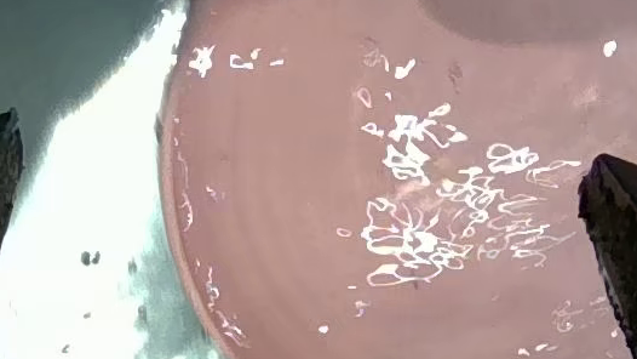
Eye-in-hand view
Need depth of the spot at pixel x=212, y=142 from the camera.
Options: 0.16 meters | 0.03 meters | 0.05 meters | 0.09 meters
0.16 meters
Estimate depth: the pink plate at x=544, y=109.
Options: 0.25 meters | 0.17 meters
0.17 meters
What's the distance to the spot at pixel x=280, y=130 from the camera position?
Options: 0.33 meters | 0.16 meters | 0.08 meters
0.16 meters
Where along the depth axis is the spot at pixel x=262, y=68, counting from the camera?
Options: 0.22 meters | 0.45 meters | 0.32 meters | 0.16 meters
0.16 meters
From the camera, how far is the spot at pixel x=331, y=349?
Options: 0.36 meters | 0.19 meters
0.19 meters
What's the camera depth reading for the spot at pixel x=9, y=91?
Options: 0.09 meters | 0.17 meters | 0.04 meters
0.17 meters
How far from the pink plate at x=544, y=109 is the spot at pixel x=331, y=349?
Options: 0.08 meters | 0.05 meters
0.08 meters
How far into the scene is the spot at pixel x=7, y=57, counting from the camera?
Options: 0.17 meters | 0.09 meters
0.17 meters
